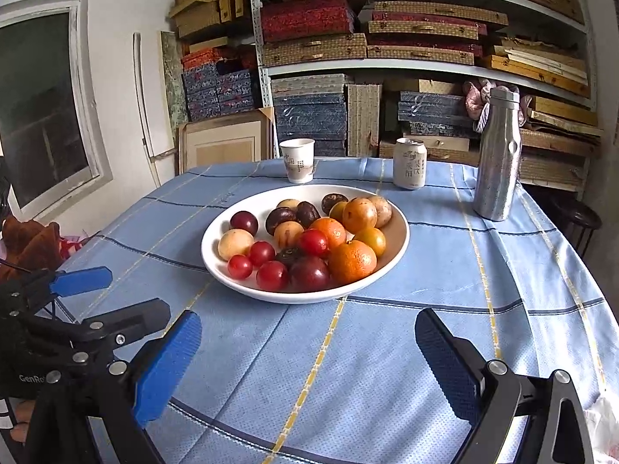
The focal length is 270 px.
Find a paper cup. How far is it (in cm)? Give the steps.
Pixel: (299, 151)
Edge pixels: (284, 161), (313, 161)
Size in pixels = 313 − 284 = 29 px
Actual size ≈ 6.0 cm
Depth = focal length × actual size ÷ size in pixels = 270 × 6.0 ÷ 29 = 55.9 cm
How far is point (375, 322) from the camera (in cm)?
23.5
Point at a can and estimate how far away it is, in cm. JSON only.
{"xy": [410, 155], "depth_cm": 44.2}
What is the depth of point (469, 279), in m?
0.264
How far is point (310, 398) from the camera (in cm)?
17.8
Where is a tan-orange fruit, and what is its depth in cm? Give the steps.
Pixel: (352, 261)
Edge pixels: (329, 270), (374, 252)
Size in pixels = √((374 − 329)² + (270 − 252)²) = 48 px
Actual size ≈ 4.6 cm
Depth = focal length × actual size ÷ size in pixels = 270 × 4.6 ÷ 48 = 25.9 cm
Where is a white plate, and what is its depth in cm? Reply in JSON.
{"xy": [260, 204], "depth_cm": 41.3}
